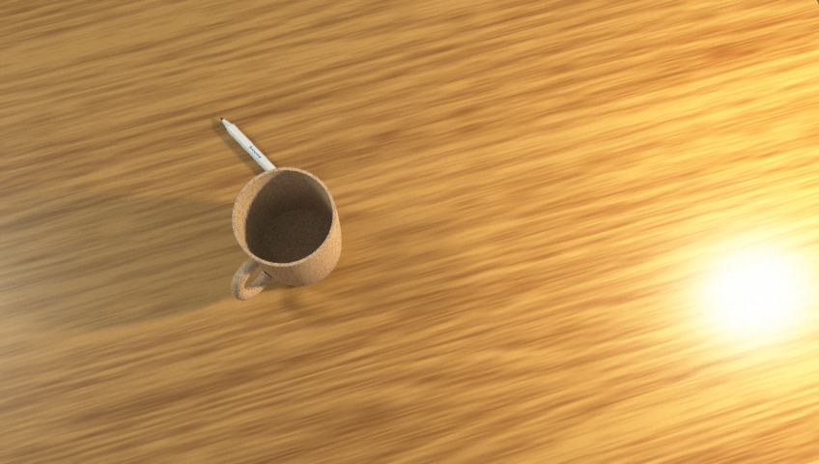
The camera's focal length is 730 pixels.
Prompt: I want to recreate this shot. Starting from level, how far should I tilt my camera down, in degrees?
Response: 74 deg.

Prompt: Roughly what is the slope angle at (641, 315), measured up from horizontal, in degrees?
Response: 0 deg.

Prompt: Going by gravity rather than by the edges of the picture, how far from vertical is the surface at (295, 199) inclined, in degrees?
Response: 4 deg.

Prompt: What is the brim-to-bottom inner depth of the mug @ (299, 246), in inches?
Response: 3 in.

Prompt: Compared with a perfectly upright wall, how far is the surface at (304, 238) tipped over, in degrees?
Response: 90 deg.

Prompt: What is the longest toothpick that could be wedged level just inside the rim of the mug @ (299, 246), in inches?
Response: 3 in.

